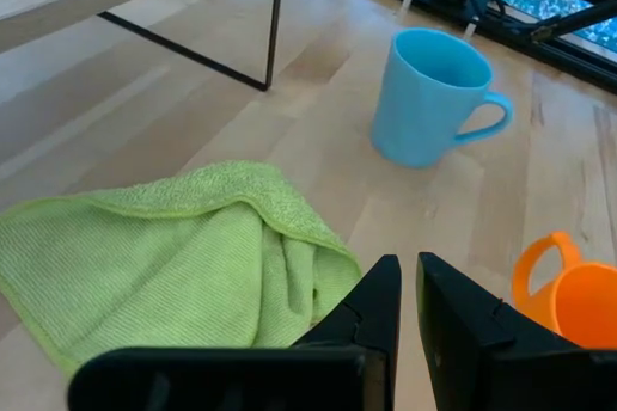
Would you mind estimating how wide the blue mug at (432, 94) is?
11.8 cm.
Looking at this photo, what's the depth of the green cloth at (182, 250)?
23.3 cm.
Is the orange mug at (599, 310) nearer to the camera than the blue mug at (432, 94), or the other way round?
The orange mug.
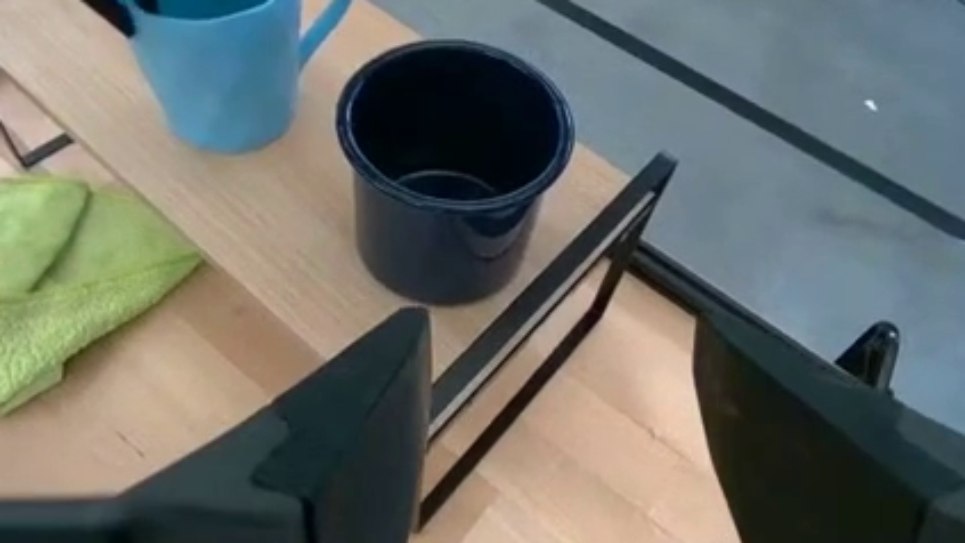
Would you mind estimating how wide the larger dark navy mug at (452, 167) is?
9.4 cm.
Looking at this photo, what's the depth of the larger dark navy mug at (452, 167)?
39.3 cm.
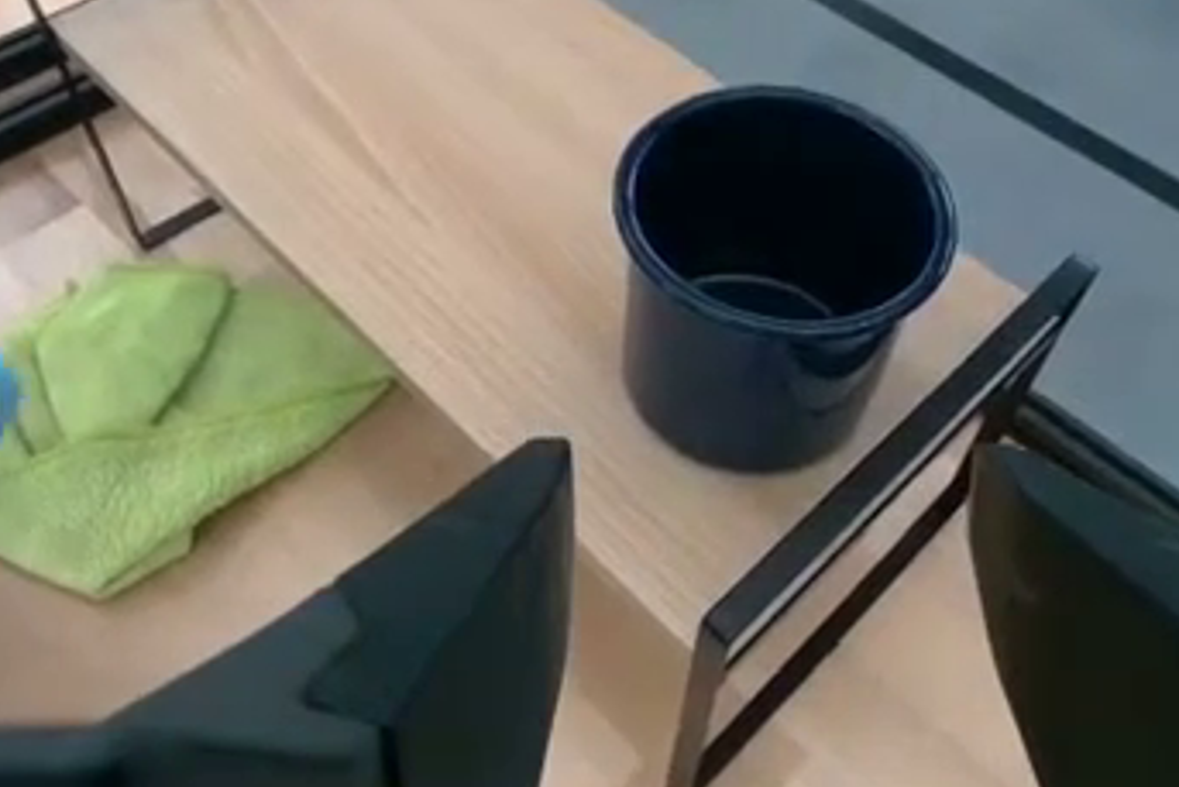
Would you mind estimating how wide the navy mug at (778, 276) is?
9.2 cm.
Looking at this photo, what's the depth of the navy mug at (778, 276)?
40.3 cm.
